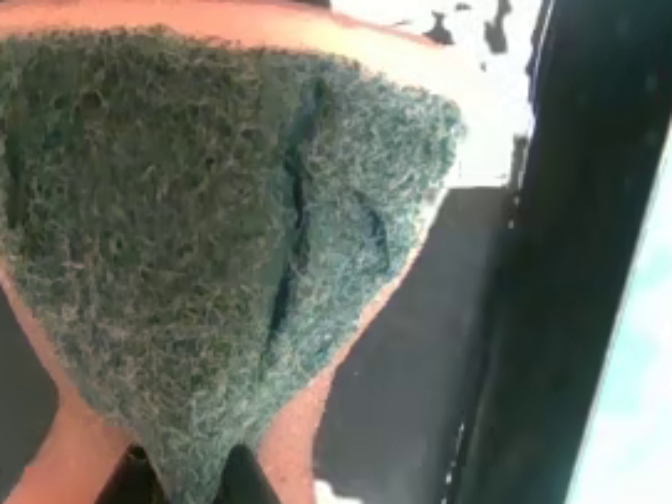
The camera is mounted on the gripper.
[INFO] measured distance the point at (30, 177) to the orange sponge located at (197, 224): 0.7 in
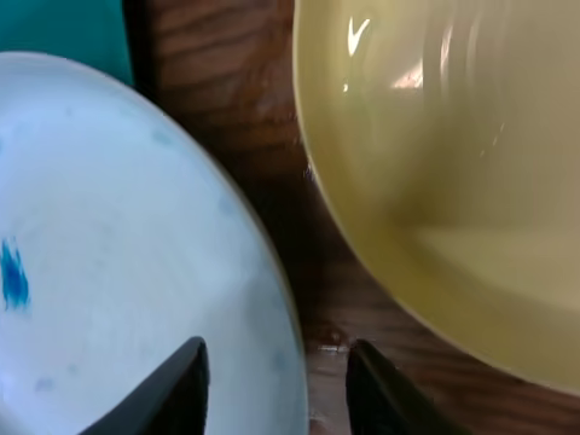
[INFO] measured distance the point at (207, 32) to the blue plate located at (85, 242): 3.5 in
